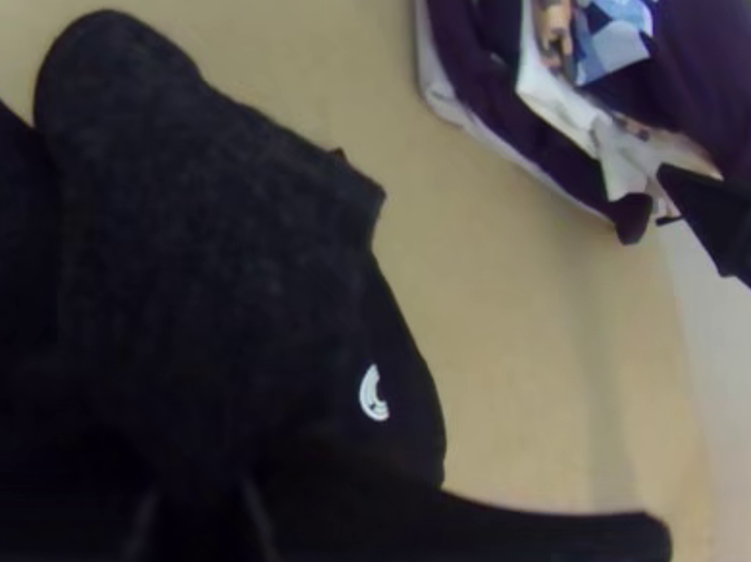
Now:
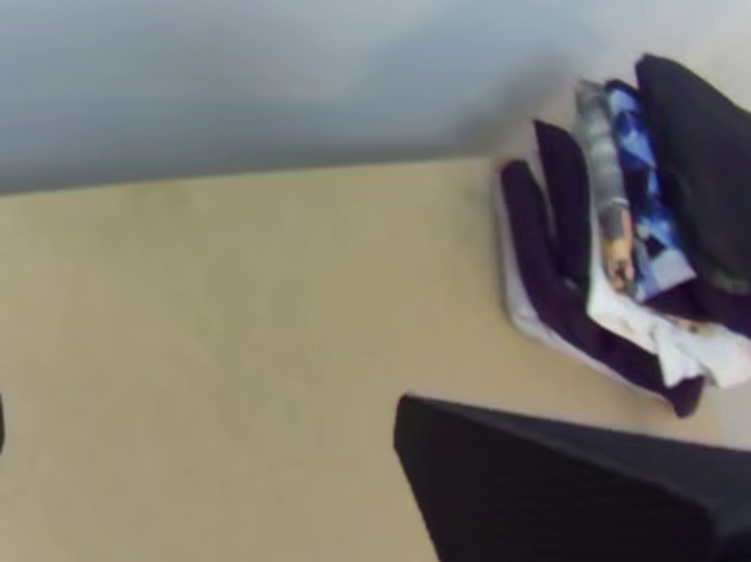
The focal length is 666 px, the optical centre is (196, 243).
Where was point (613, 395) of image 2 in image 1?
[546, 208]
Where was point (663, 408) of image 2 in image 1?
[604, 231]
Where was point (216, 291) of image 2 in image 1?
[45, 36]
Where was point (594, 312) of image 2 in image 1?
[523, 91]
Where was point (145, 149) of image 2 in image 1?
out of view
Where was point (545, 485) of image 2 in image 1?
on the gripper
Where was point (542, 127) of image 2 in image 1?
out of view
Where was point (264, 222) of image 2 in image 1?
out of view
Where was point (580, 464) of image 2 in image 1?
on the gripper
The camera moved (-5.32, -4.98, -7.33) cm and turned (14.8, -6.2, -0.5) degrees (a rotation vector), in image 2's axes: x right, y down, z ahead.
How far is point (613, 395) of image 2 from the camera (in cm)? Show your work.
In image 1: (546, 208)
Lens distortion: too large to triangulate
Depth by eye ~ 52.8 cm
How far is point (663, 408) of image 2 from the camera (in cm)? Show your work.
In image 1: (604, 231)
Lens distortion: too large to triangulate
Depth by eye ~ 55.3 cm
